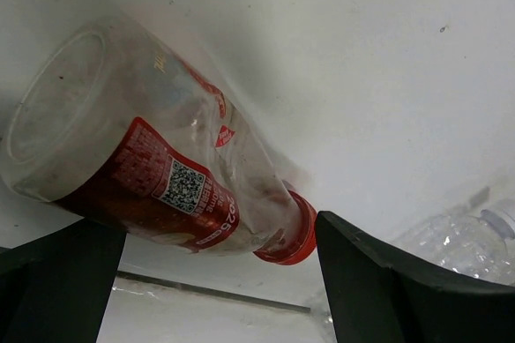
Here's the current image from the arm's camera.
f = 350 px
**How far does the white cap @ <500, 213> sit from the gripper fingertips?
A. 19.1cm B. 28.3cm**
B

